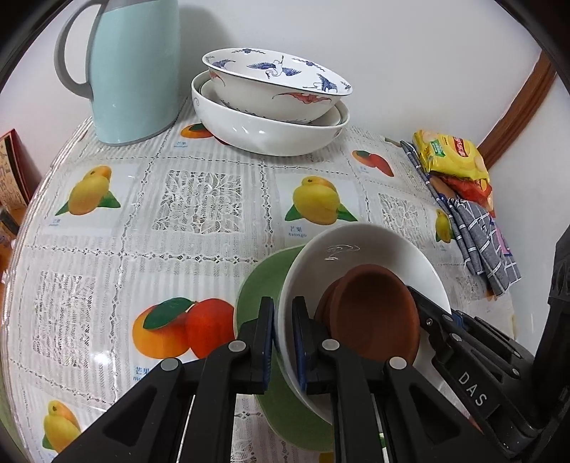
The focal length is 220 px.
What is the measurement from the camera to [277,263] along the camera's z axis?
0.133 meters

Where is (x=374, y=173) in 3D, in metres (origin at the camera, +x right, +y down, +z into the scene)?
(0.139, -0.110, 0.292)

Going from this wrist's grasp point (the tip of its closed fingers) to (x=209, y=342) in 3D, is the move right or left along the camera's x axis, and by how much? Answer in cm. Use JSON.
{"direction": "left", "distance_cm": 5.0}

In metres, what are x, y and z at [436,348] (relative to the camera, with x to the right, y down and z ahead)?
(0.086, 0.056, 0.090)

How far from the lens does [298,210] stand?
208 millimetres

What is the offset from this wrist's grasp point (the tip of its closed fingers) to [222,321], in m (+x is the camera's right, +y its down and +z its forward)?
(-0.042, 0.018, 0.016)

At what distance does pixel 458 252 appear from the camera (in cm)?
28.2

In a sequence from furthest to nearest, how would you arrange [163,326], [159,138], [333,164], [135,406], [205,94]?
[333,164] → [159,138] → [205,94] → [163,326] → [135,406]

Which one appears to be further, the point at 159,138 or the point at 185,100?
the point at 185,100

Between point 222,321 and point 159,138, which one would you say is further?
point 159,138

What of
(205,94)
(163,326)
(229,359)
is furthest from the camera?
(205,94)

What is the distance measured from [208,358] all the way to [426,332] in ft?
0.458

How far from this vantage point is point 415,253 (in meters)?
0.133

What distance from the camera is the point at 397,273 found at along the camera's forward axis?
14.3 cm

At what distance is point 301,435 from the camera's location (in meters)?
0.086

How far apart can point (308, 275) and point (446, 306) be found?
0.342 ft

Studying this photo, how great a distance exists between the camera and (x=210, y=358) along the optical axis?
0.069 meters

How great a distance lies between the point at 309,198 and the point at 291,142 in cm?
5.9

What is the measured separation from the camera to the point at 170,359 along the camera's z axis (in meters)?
0.066

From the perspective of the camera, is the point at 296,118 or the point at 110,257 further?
the point at 296,118

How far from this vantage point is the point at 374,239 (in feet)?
0.449

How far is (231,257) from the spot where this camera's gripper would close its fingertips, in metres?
0.063

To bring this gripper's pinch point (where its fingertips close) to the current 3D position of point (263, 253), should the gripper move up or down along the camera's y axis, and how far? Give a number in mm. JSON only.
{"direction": "up", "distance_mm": 30}

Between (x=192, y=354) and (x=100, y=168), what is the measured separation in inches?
8.62

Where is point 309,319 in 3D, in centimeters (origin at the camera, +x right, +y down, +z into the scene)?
(1.3, 3.3, 9.6)

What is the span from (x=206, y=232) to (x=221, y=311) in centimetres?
6.6

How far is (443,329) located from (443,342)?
1.1 centimetres
